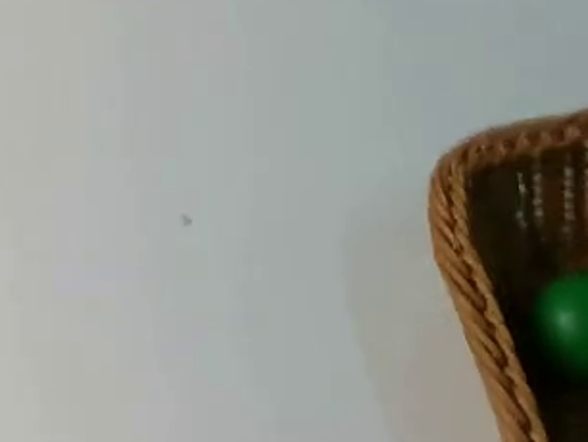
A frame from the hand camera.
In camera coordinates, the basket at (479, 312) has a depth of 16.6 inches.
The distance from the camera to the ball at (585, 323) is 17.3 inches.
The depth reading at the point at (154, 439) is 18.2 inches.
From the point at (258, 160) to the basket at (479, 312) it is 5.9 inches.
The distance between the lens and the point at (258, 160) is 21.0 inches.
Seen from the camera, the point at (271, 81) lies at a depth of 22.0 inches.
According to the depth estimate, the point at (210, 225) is 20.3 inches from the camera.
